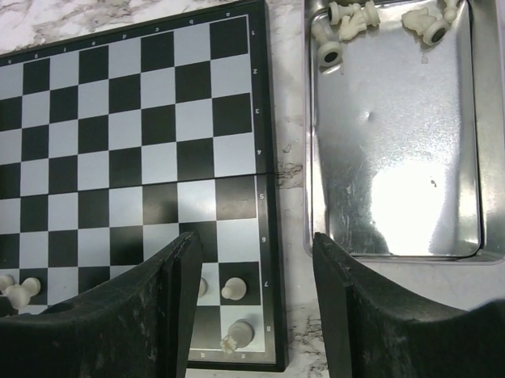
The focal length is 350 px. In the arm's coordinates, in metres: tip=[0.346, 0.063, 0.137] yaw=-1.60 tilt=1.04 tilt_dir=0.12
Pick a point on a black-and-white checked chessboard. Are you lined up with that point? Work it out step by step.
Black-and-white checked chessboard: at (129, 144)
Going straight down, the gripper lands at: (302, 243)
Offset right in the image ~ -0.138 m
Offset up in the image ~ 0.082 m
Image right, in the arm's axes = (cos(yaw), sin(yaw)) = (cos(-1.60), sin(-1.60)) = (-0.029, -1.000)
Image up, in the arm's axes = (-sin(yaw), cos(yaw)) = (1.000, -0.029)
Move = offset right * image right + offset up * image up = -0.138 * (-0.029, -1.000) + 0.082 * (1.000, -0.029) = (0.086, 0.136) m
New position = tip + move = (0.346, 0.063) + (0.086, 0.136) = (0.432, 0.199) m
Distance to move = sqrt(0.086**2 + 0.136**2) = 0.161 m
Lined up (within 0.02 m)? 0.161 >= 0.02, so no
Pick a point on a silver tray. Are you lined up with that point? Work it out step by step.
Silver tray: at (408, 179)
Going straight down, the gripper lands at: (302, 243)
Offset right in the image ~ 0.078 m
Offset up in the image ~ 0.044 m
Image right, in the arm's axes = (cos(yaw), sin(yaw)) = (cos(-1.60), sin(-1.60)) = (-0.029, -1.000)
Image up, in the arm's axes = (-sin(yaw), cos(yaw)) = (1.000, -0.029)
Move = offset right * image right + offset up * image up = 0.078 * (-0.029, -1.000) + 0.044 * (1.000, -0.029) = (0.042, -0.079) m
New position = tip + move = (0.346, 0.063) + (0.042, -0.079) = (0.388, -0.016) m
Distance to move = sqrt(0.042**2 + (-0.079)**2) = 0.089 m
Lined up (within 0.02 m)? 0.089 >= 0.02, so no
